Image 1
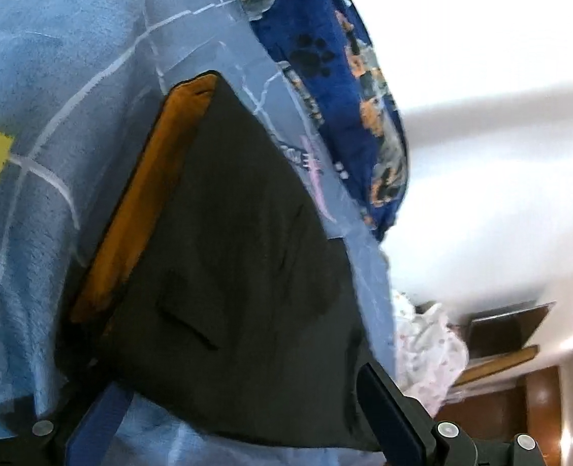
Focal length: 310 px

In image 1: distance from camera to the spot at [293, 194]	21.7 centimeters
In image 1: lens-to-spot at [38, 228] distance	6.9 centimeters
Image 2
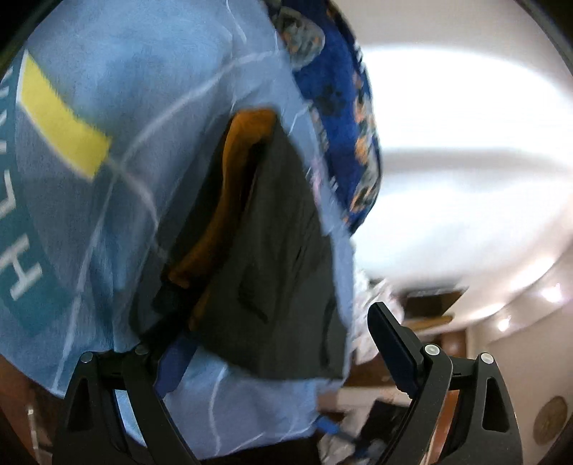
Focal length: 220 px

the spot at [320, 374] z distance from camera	33.0 centimeters
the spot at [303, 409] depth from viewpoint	23.7 centimeters
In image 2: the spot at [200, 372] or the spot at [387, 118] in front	the spot at [200, 372]
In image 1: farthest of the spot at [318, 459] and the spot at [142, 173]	the spot at [318, 459]
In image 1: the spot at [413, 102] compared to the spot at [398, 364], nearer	the spot at [413, 102]
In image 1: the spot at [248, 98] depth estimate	30.4 centimeters
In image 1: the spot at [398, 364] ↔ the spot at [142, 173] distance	135.9 centimeters
